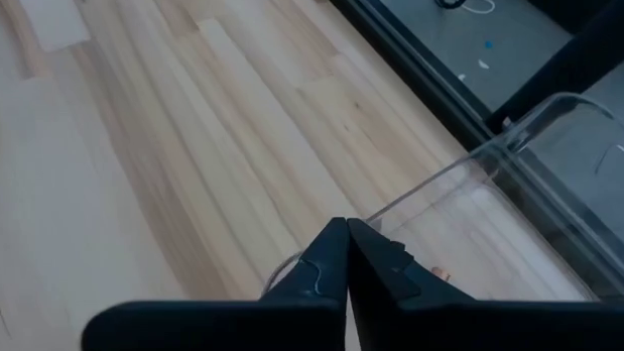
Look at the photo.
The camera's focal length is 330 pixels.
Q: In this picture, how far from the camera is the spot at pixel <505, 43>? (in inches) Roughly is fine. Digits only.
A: 67
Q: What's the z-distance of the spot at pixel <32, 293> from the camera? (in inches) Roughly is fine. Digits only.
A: 8
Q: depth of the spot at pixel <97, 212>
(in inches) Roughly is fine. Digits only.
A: 9
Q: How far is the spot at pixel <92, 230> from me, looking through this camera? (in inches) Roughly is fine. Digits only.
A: 9
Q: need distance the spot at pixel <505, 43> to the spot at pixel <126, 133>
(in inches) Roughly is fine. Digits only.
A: 77
